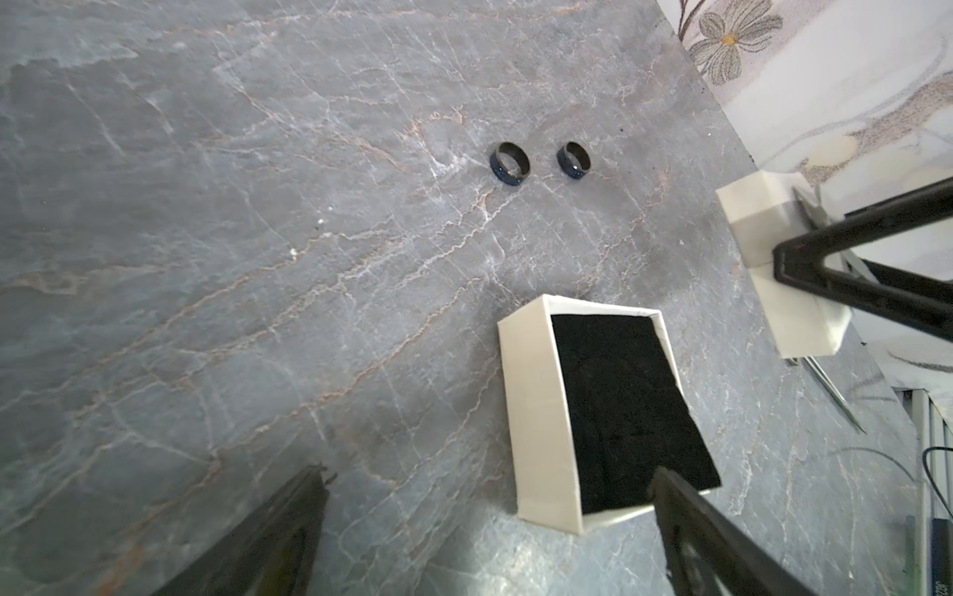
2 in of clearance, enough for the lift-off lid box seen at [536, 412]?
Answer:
No
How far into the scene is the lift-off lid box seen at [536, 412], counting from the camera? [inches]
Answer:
That's 4.7 in.
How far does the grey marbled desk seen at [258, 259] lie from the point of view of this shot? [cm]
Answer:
I'd say 11.1 cm.
